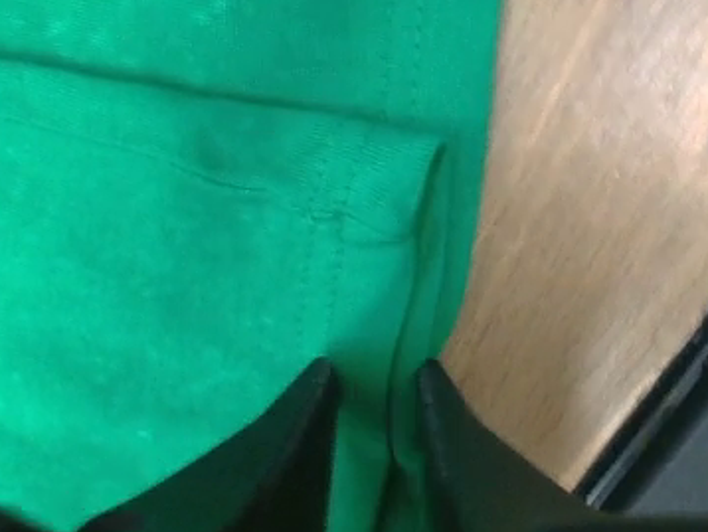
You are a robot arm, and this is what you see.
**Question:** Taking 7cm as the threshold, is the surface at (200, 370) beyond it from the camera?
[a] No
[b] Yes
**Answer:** [b]

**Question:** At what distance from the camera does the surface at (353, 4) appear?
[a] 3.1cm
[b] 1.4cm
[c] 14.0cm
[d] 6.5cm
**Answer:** [c]

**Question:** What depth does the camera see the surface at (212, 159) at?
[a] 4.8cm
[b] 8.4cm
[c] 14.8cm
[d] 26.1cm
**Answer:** [c]

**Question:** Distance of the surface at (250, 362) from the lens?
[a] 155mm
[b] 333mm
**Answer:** [a]

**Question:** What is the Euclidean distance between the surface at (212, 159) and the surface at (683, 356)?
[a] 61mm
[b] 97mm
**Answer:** [b]

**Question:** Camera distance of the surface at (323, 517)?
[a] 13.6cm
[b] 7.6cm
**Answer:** [a]

